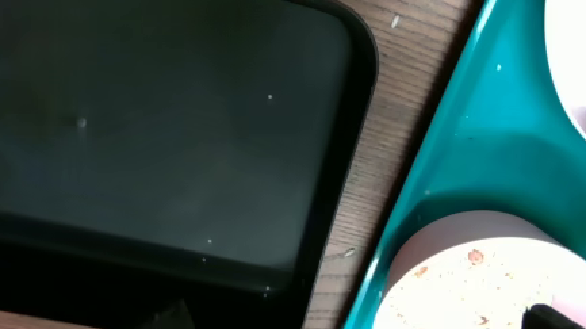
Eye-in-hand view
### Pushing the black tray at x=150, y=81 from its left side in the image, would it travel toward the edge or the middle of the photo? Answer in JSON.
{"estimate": "the middle"}

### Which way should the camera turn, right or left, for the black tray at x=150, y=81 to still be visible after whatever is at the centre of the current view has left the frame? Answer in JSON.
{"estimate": "left"}

